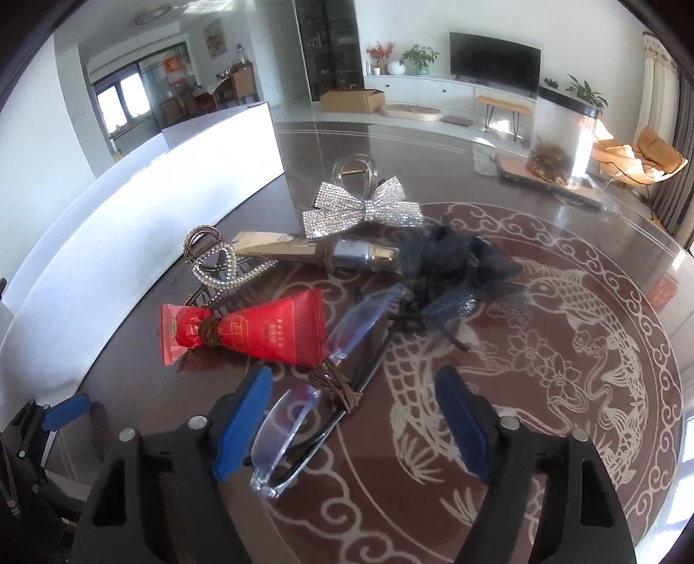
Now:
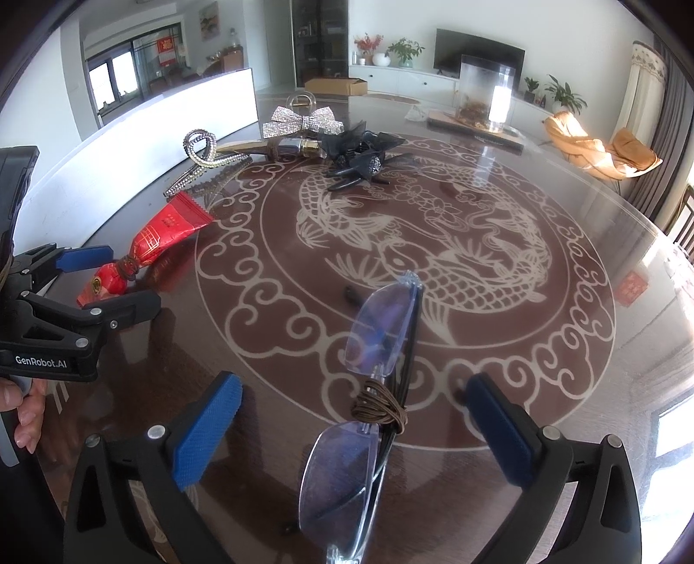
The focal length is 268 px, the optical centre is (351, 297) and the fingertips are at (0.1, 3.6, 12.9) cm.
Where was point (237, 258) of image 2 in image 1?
[320, 497]
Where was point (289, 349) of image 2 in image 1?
out of view
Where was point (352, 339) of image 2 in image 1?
out of view
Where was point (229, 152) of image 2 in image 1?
[256, 257]
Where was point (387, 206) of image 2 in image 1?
[506, 386]
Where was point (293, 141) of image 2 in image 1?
[355, 248]
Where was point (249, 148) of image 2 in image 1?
[287, 255]
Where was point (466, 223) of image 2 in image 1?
[586, 394]
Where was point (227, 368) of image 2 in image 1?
out of view
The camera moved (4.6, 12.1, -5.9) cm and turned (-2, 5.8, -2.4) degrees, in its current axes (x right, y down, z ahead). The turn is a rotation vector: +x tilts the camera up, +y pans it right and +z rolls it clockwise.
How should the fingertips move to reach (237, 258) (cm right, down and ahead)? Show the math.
In image 1: (320, 497)
Lens distortion: too large to triangulate
Depth ≈ 16.6 cm
Right of the camera ≈ -7.6 cm
Down from the camera ≈ -2.6 cm
From the fingertips = (right, down, depth) - fingertips = (-7.6, -2.6, 16.6) - (0.1, 3.6, 12.9) = (-7.7, -6.2, 3.7) cm
Between the fingers? no
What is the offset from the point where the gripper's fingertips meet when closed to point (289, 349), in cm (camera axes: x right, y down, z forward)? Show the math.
In image 1: out of view, so can't triangulate
Depth ≈ 12.8 cm
Right of the camera ≈ -3.1 cm
Down from the camera ≈ 2.6 cm
From the fingertips = (right, down, depth) - fingertips = (-3.1, 2.6, 12.8) - (0.1, 3.6, 12.9) = (-3.2, -1.0, -0.1) cm
Between the fingers? maybe
